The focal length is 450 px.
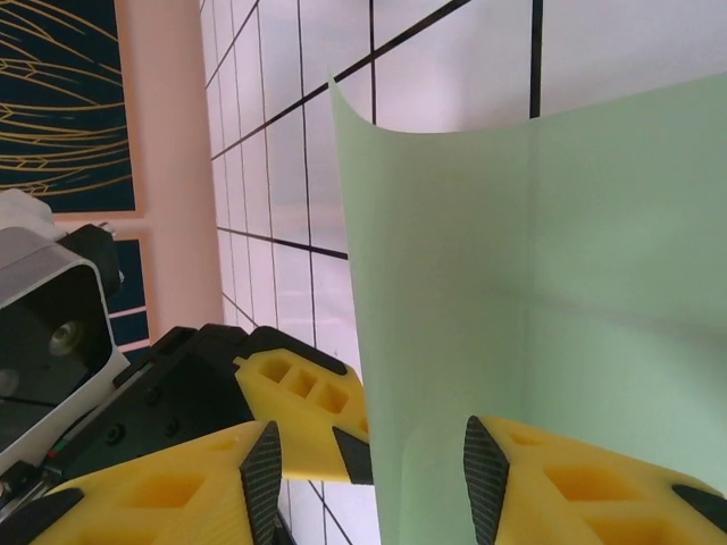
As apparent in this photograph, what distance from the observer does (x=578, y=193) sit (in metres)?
0.122

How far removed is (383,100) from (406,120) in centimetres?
2.3

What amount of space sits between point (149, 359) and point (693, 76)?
0.181 m

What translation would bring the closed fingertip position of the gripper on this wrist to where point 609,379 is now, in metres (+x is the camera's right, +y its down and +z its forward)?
(0.064, -0.007, 0.027)

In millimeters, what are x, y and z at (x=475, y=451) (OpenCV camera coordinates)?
(22, 34, 87)

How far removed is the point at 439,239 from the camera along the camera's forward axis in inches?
6.92

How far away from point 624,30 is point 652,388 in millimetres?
87

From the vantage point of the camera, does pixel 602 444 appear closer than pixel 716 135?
No

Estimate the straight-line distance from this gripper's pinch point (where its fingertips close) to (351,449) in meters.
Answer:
0.058

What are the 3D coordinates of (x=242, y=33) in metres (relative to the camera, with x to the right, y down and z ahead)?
(-0.116, -0.234, 0.427)

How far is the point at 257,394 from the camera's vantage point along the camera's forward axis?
15.4cm

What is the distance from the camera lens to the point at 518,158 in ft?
0.459

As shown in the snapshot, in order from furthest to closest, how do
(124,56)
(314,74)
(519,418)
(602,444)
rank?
1. (124,56)
2. (314,74)
3. (519,418)
4. (602,444)

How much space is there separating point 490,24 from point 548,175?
5.6cm

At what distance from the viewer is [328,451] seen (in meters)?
0.152

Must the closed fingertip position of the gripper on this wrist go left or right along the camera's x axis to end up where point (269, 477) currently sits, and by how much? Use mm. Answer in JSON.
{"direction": "left", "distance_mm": 20}

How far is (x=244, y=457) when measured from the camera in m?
0.074

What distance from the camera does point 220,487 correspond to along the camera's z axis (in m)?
0.064

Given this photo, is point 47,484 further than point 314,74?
No

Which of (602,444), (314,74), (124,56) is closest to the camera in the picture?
(602,444)

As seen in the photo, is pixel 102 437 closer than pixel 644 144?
No

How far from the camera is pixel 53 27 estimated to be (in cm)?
60.1

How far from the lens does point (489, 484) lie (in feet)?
0.261

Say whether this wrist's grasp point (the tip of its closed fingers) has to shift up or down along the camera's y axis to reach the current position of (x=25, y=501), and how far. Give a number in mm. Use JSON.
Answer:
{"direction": "down", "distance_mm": 31}

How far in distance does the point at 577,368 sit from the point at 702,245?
4.8 centimetres

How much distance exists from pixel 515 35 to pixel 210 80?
569mm

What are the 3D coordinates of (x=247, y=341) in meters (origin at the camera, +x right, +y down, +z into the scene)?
(-0.043, 0.024, 0.168)
